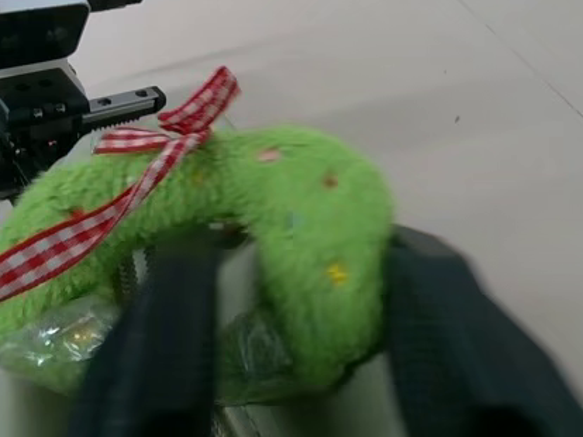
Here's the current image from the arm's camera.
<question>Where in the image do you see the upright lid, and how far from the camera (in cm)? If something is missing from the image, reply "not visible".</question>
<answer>not visible</answer>
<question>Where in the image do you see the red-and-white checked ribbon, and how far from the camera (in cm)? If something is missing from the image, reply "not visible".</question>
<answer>100,213, 9.5 cm</answer>
